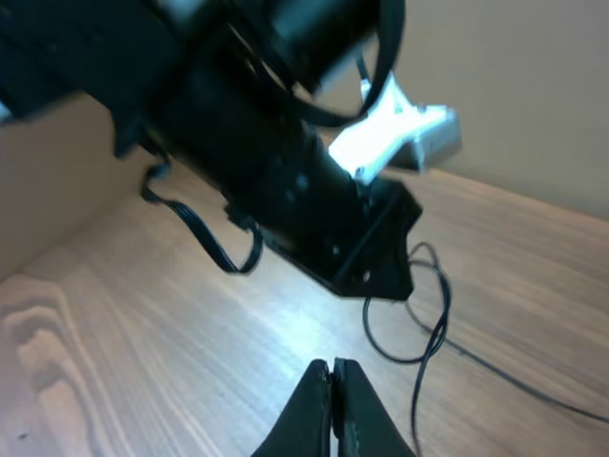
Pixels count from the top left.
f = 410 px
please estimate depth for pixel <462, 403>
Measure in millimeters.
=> About 418 millimeters from the camera.
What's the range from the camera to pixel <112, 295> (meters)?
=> Its depth is about 0.709 meters.
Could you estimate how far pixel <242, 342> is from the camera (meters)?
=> Close to 0.560 meters.
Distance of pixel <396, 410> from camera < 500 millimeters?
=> yes
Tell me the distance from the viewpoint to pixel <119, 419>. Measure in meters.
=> Around 0.535 meters.
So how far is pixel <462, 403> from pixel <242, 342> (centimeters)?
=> About 28.7 centimeters apart.
